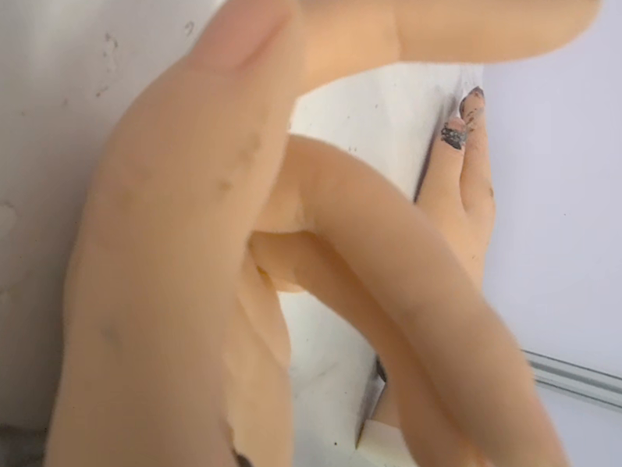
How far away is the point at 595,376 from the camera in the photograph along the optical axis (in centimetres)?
88.4

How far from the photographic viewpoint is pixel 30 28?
0.228 feet

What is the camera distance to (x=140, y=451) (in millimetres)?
55

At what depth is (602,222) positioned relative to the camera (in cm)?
66.8

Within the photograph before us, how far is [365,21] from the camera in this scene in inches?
3.22

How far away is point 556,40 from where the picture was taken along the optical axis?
3.40 inches

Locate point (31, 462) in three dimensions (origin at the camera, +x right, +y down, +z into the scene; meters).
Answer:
(-0.051, 0.040, 0.089)

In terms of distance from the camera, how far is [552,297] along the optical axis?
789 millimetres

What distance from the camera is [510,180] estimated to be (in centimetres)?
65.6

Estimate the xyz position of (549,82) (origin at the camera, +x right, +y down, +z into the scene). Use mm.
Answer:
(200, -130, 552)

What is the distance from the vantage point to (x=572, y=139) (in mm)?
595

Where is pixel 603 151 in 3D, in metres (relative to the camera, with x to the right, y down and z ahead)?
(0.257, -0.076, 0.598)
